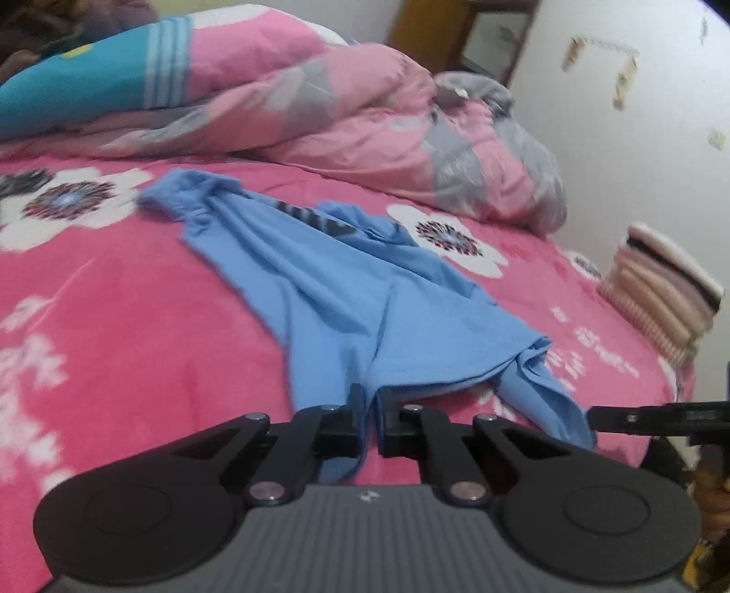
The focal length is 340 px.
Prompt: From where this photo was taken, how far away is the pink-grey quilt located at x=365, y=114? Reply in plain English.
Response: Close to 70.4 cm.

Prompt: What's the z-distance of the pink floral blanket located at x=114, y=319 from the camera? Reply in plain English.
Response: It's 19.1 cm away.

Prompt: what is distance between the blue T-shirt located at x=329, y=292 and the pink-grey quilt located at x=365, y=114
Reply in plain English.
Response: approx 61.5 cm

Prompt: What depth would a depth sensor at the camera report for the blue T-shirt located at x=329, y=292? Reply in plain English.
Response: 28.1 cm, roughly.

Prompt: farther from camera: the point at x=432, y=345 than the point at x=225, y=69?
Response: no

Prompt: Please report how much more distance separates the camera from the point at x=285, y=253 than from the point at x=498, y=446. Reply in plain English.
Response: by 24.1 cm

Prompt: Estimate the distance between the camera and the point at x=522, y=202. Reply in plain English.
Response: Estimated at 79.5 cm.

